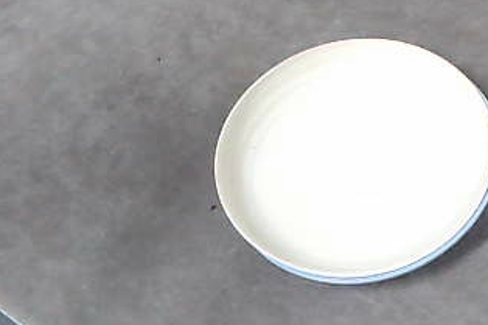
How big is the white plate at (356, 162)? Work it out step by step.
Real size ≈ 19.7 cm
Opposite edges: (262, 255), (451, 65)
Size in the image = √((451 − 262)² + (255 − 65)²) = 268 px
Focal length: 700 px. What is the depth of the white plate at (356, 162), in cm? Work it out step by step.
Distance = focal length × real size / size in the image = 700 × 19.7 / 268 = 51.5 cm
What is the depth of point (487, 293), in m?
0.453
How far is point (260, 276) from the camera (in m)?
0.501
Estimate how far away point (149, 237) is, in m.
0.538
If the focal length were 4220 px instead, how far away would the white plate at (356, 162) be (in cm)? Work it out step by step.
Distance = focal length × real size / size in the image = 4220 × 19.7 / 268 = 310.2 cm
